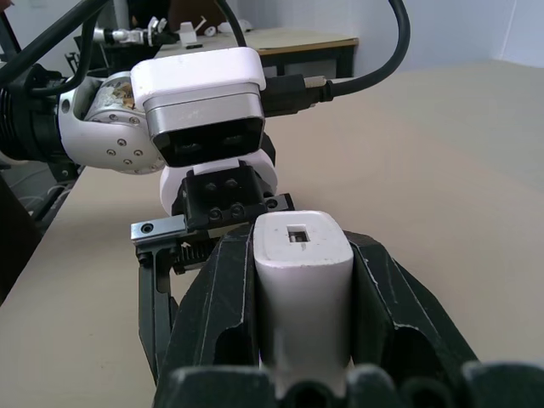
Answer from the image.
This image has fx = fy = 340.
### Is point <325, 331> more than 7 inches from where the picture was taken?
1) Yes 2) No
2)

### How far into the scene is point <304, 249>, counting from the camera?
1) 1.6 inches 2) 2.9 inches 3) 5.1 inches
2)

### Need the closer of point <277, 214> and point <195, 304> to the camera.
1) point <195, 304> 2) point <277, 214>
1)

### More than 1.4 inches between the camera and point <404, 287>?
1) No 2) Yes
2)

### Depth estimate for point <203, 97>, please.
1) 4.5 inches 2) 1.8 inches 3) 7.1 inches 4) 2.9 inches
1)

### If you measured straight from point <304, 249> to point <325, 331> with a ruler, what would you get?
0.7 inches

